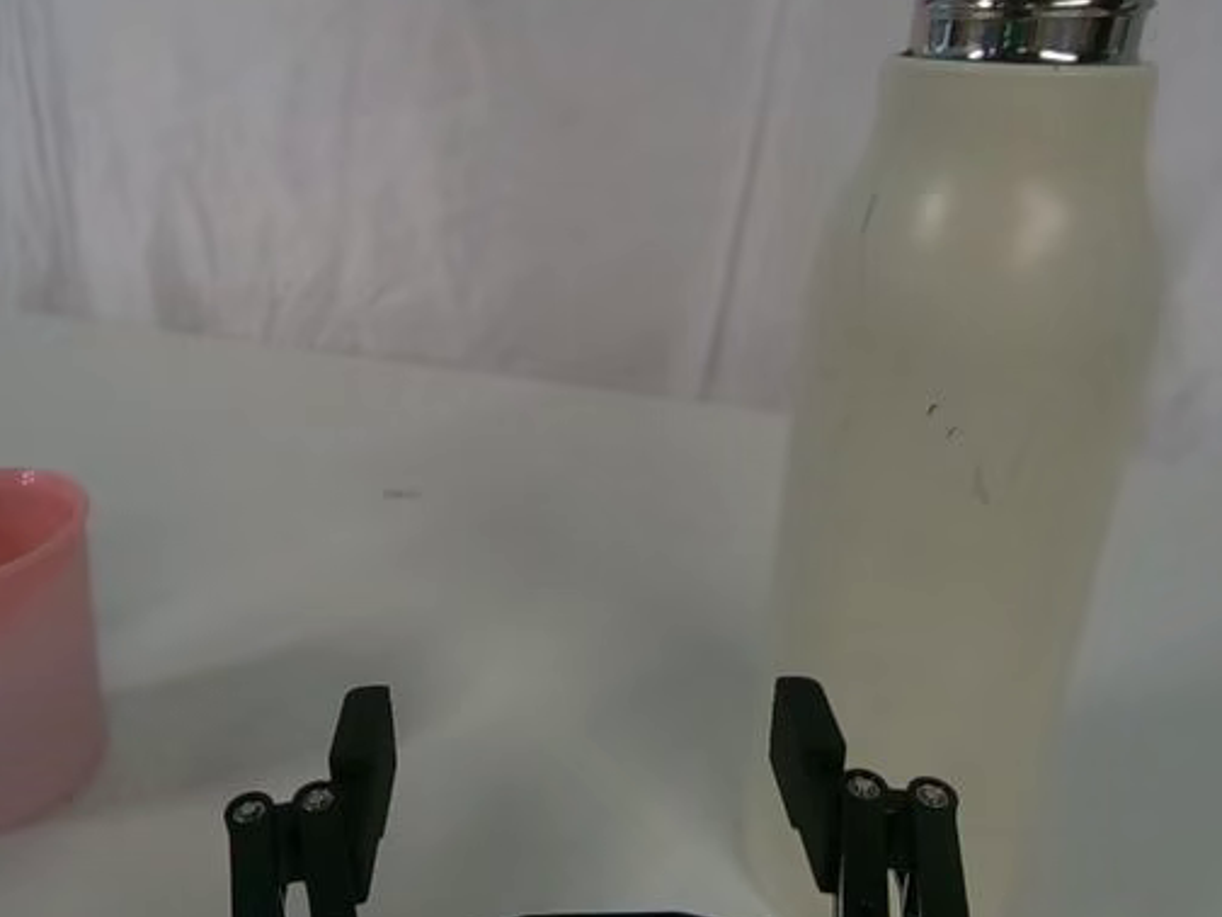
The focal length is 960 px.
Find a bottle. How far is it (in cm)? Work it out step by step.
Location: (983, 297)
Edges: (798, 385), (1126, 451)
Apparent span = √((1126 - 798)² + (451 - 385)²) = 335 px
True span ≈ 6.3 cm
Depth = focal length · true span / apparent span = 960 · 6.3 / 335 = 18.1 cm
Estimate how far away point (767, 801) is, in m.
0.247
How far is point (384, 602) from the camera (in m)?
0.368
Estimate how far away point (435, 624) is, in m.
0.355
